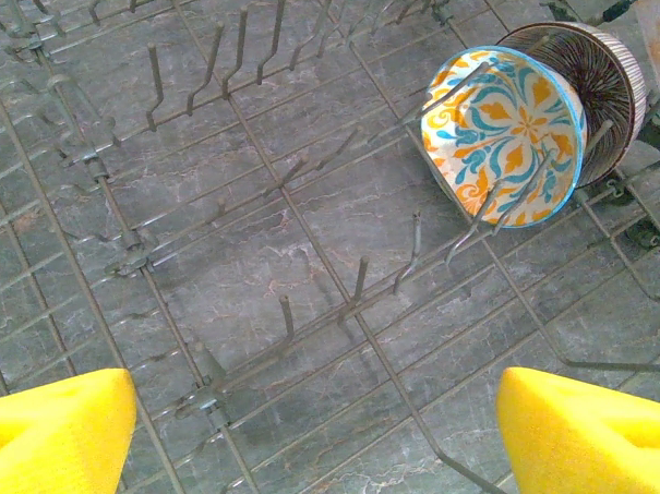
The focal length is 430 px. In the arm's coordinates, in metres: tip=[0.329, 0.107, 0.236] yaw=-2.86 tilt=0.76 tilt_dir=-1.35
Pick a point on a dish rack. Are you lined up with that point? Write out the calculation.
Dish rack: at (169, 129)
Where the gripper would land if it went straight down: (299, 372)
Gap right in the picture ≈ -0.108 m
Gap up in the picture ≈ 0.189 m
Picture right, in the arm's axes = (cos(yaw), sin(yaw)) = (cos(-2.86), sin(-2.86)) = (-0.961, -0.278)
Picture up, in the arm's axes = (-sin(yaw), cos(yaw)) = (0.278, -0.961)
Move = gap right · picture right + gap up · picture up = -0.108 · (-0.961, -0.278) + 0.189 · (0.278, -0.961) = (0.156, -0.152) m
New position = tip + move = (0.329, 0.107) + (0.156, -0.152) = (0.485, -0.045) m
Length of the move = √(0.156² + (-0.152)²) = 0.218 m
Lined up (within 0.02 m)? 0.218 ≥ 0.02, so no
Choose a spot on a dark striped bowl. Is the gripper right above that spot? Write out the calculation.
Dark striped bowl: at (588, 57)
Where the gripper would land if it went straight down: (299, 372)
Gap right in the picture ≈ 0.168 m
Gap up in the picture ≈ 0.178 m
Picture right, in the arm's axes = (cos(yaw), sin(yaw)) = (cos(-2.86), sin(-2.86)) = (-0.961, -0.278)
Picture up, in the arm's axes = (-sin(yaw), cos(yaw)) = (0.278, -0.961)
Move = gap right · picture right + gap up · picture up = 0.168 · (-0.961, -0.278) + 0.178 · (0.278, -0.961) = (-0.112, -0.218) m
New position = tip + move = (0.329, 0.107) + (-0.112, -0.218) = (0.217, -0.111) m
Length of the move = √((-0.112)² + (-0.218)²) = 0.245 m
Lined up (within 0.02 m)? 0.245 ≥ 0.02, so no
